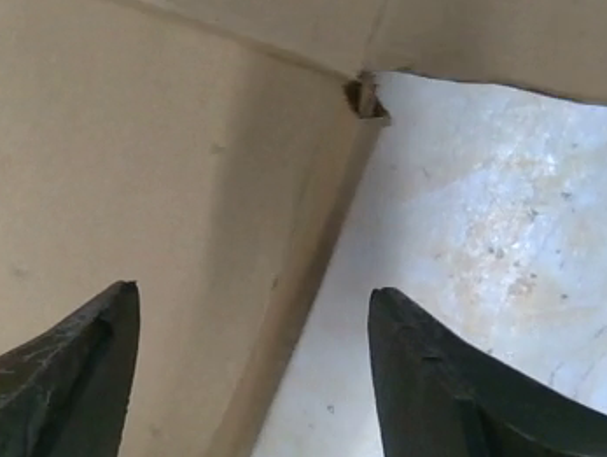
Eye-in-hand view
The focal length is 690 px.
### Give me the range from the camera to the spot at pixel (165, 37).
approx. 18.4 cm

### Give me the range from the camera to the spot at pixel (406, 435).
approx. 11.6 cm

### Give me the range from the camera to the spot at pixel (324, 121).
approx. 18.6 cm

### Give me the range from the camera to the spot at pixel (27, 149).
approx. 19.8 cm

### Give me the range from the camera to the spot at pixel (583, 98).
approx. 18.1 cm

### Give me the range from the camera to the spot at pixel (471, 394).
approx. 9.0 cm

